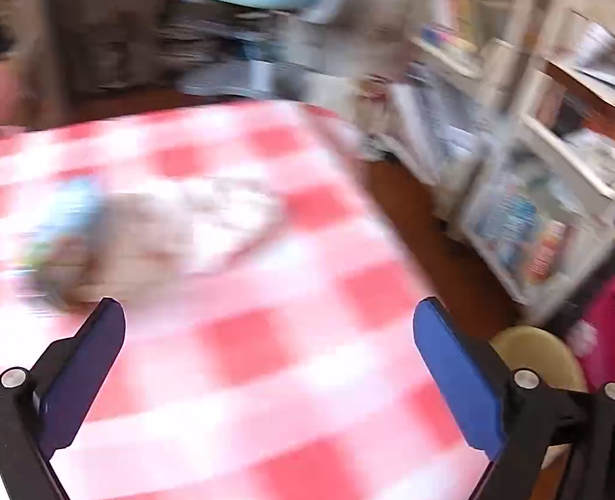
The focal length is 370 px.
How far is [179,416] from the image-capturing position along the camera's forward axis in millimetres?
213

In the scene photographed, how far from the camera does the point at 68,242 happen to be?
9.37 inches

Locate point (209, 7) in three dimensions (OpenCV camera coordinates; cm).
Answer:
(-40.3, -103.5, 127.7)

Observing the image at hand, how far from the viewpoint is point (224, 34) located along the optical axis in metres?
1.283

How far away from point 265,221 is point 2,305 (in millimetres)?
253

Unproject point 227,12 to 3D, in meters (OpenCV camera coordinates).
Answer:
(-0.332, -1.033, 1.324)

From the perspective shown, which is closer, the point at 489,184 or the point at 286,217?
the point at 286,217

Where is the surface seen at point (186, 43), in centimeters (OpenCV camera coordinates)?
(-46.9, -81.1, 122.2)

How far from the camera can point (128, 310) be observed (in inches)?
10.04

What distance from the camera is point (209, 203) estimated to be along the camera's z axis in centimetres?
32.3

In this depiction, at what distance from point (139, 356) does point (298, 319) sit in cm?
12.0

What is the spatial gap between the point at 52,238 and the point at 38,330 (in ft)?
0.248

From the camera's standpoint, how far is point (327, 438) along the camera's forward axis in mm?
219

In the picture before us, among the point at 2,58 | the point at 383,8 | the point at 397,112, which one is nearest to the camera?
the point at 2,58

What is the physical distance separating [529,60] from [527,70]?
2.5cm

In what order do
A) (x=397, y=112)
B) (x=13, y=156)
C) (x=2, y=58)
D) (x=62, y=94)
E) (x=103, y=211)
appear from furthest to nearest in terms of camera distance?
(x=62, y=94)
(x=397, y=112)
(x=2, y=58)
(x=13, y=156)
(x=103, y=211)

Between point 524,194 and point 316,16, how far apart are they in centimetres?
58.6

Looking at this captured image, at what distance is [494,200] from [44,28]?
1.375m

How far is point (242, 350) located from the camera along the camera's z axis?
25.2 cm

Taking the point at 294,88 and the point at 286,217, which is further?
the point at 294,88

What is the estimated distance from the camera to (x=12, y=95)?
484 mm

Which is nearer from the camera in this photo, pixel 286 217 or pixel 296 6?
pixel 286 217

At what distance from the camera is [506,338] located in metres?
0.485
